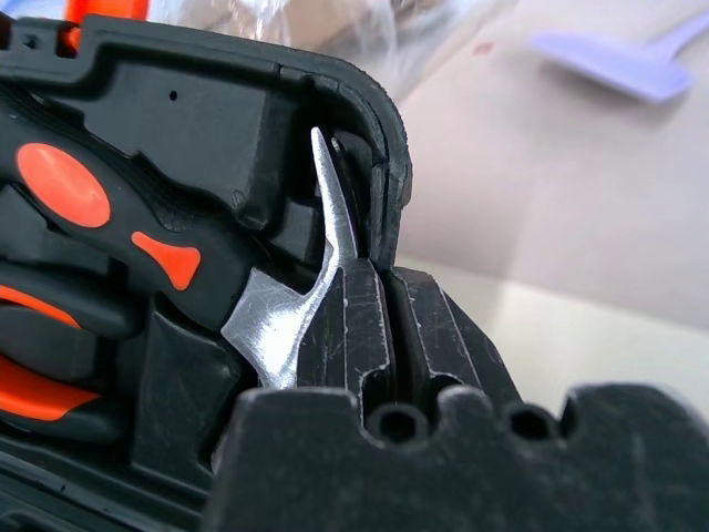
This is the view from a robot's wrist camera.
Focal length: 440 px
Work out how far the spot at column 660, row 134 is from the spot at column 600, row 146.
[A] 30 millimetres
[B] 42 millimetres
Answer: A
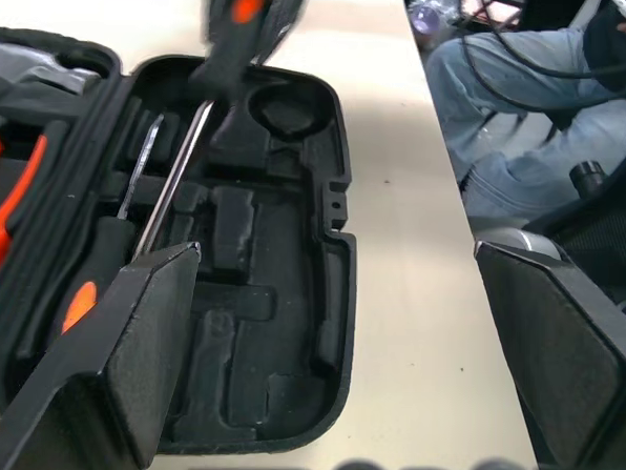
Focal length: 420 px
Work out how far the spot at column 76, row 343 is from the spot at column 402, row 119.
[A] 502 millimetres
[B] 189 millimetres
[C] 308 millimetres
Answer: C
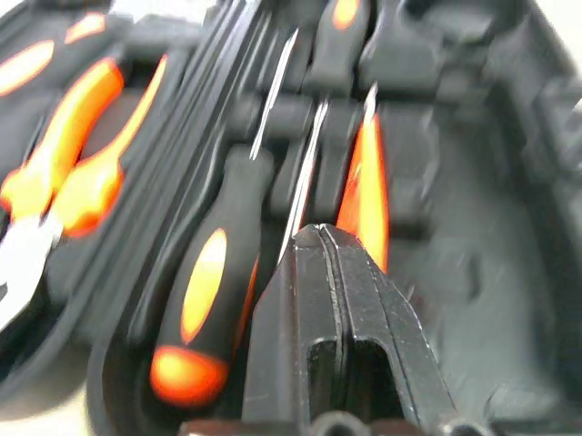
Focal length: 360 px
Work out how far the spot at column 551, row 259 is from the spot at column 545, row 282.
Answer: 7 millimetres
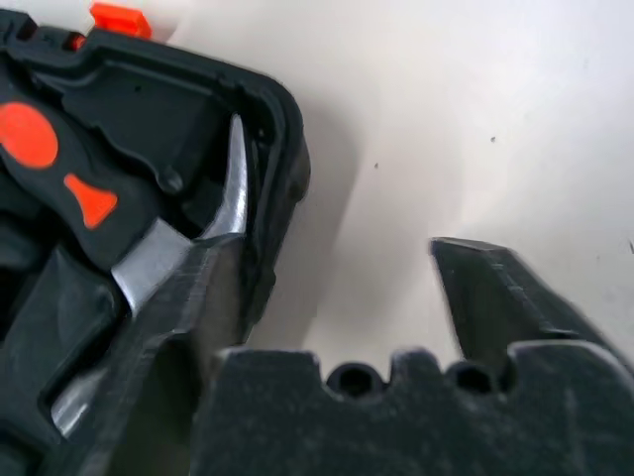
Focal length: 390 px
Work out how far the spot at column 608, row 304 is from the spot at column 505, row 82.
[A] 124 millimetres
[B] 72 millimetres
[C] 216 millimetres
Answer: B
